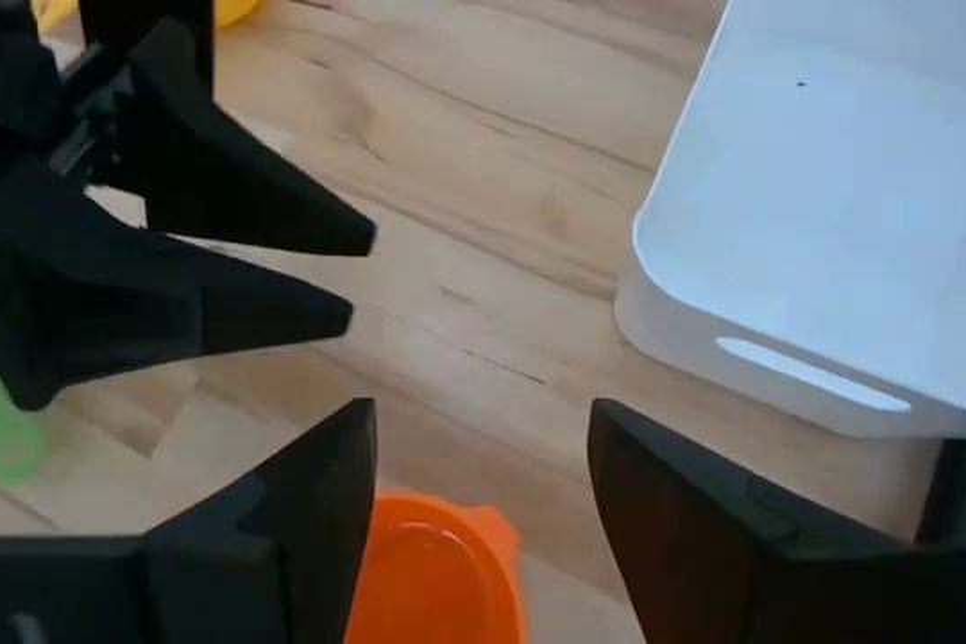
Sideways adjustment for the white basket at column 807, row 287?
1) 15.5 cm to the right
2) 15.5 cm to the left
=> 1) 15.5 cm to the right
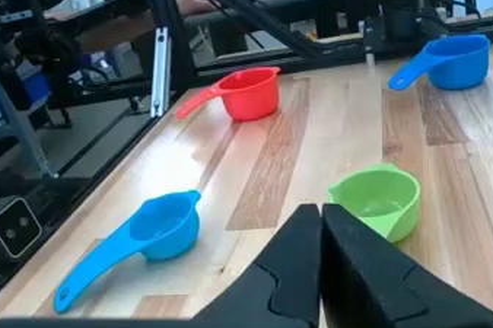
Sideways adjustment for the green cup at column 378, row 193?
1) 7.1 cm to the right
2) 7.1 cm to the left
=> 1) 7.1 cm to the right
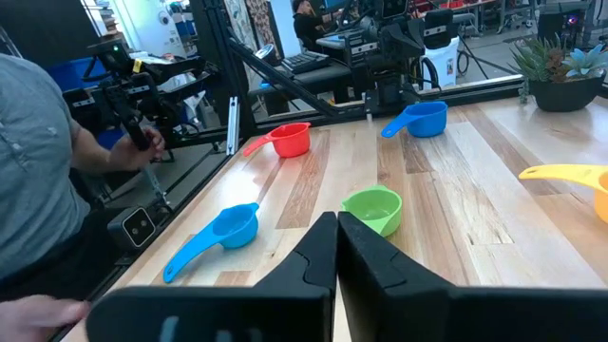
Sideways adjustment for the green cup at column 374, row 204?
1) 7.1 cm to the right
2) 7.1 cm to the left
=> 1) 7.1 cm to the right
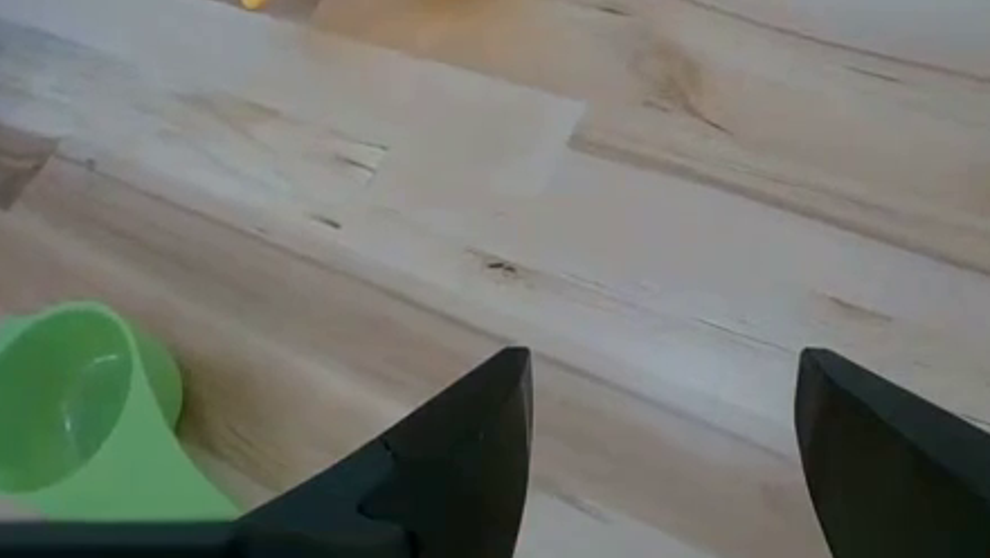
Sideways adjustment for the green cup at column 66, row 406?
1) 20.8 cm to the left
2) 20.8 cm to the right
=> 1) 20.8 cm to the left
